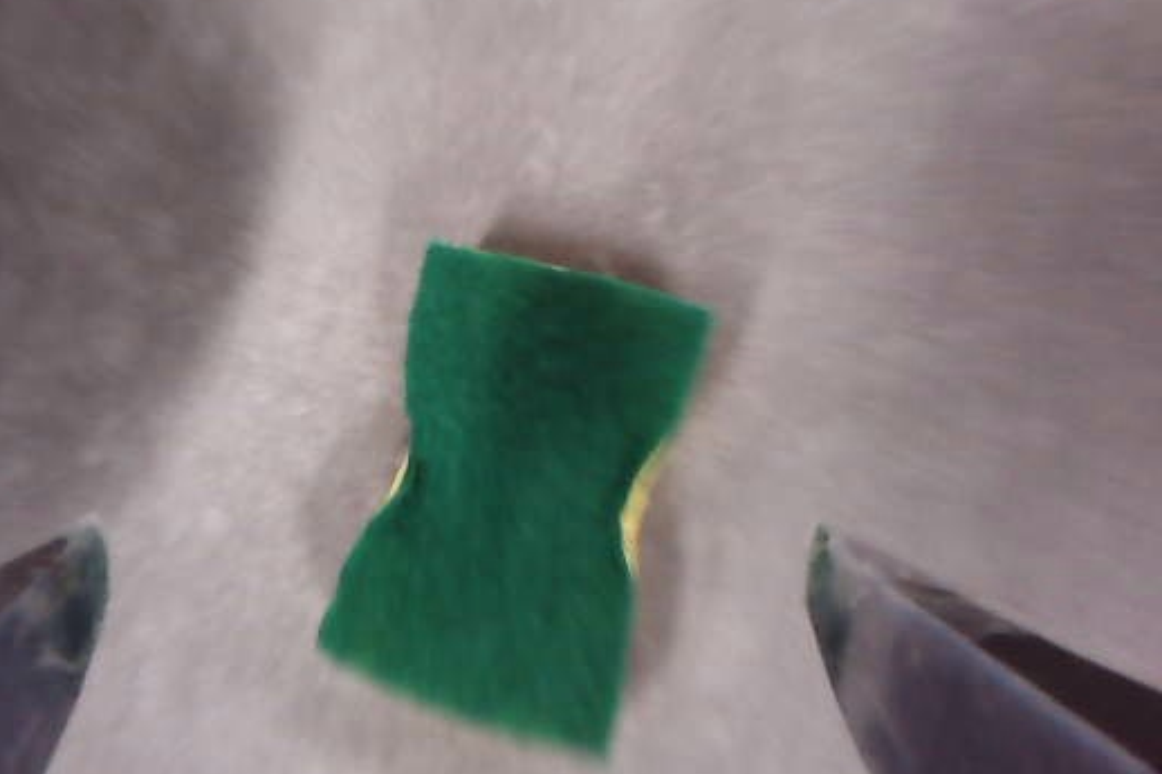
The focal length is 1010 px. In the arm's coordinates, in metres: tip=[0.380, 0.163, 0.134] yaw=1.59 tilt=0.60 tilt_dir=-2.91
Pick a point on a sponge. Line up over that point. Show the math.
Sponge: at (485, 584)
Where the gripper would land: (514, 563)
Error right in the picture ≈ -0.006 m
Error up in the picture ≈ -0.004 m
Picture right, in the arm's axes = (cos(yaw), sin(yaw)) = (cos(1.59), sin(1.59)) = (-0.019, 1.000)
Picture up, in the arm's axes = (-sin(yaw), cos(yaw)) = (-1.000, -0.019)
Move = error right × picture right + error up × picture up = -0.006 × (-0.019, 1.000) + (-0.004) × (-1.000, -0.019) = (0.004, -0.006) m
New position = tip + move = (0.380, 0.163) + (0.004, -0.006) = (0.384, 0.157) m
Distance to move = √(0.004² + (-0.006)²) = 0.007 m
Already lined up (within 0.02 m)? 0.007 < 0.02, so yes
